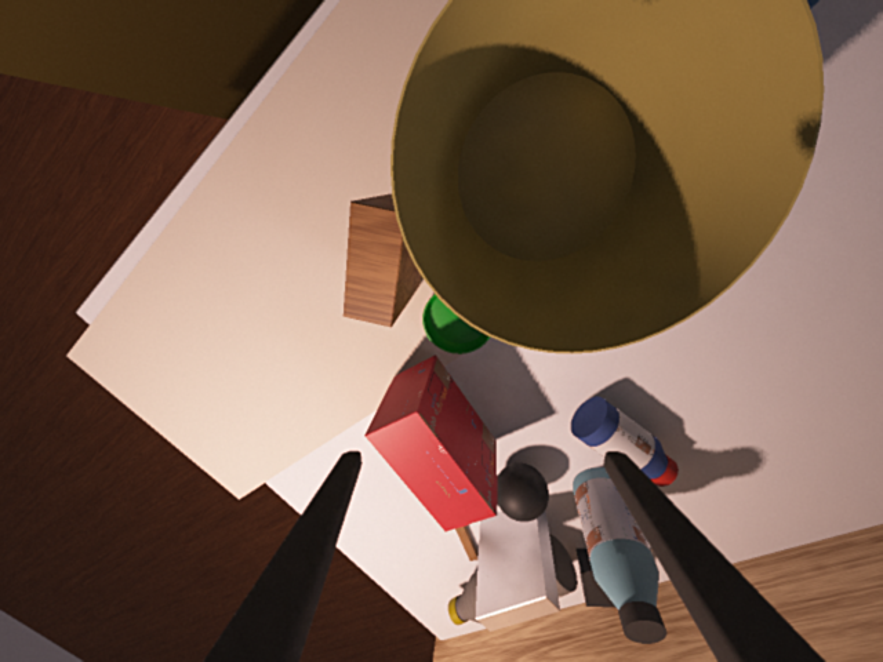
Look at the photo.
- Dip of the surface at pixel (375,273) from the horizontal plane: 0 degrees
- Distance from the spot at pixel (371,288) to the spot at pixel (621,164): 20 centimetres
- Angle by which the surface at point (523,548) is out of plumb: 0 degrees
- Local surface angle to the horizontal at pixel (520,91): 0 degrees
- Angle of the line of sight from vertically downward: 25 degrees
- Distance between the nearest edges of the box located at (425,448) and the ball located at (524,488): 2 centimetres
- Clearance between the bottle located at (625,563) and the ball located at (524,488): 3 centimetres
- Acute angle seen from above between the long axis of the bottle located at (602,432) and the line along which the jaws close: 36 degrees
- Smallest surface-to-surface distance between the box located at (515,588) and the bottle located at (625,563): 4 centimetres
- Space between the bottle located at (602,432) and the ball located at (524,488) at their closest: 6 centimetres
